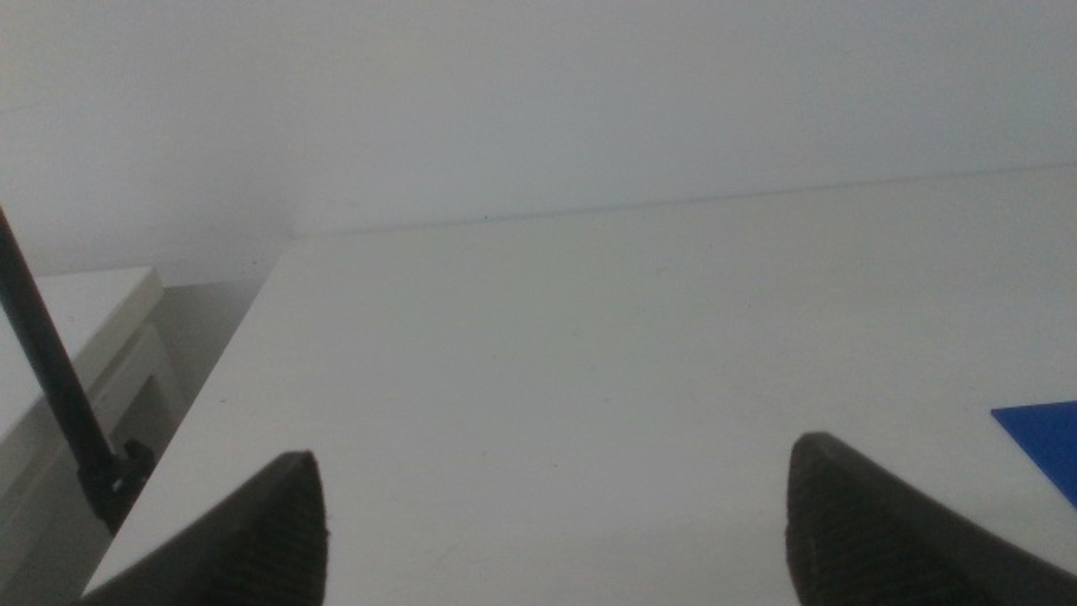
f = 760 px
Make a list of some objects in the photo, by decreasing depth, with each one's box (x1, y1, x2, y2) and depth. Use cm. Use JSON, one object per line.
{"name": "white cabinet", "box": [0, 268, 187, 603], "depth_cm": 57.3}
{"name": "black metal pole", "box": [0, 209, 114, 471], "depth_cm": 40.9}

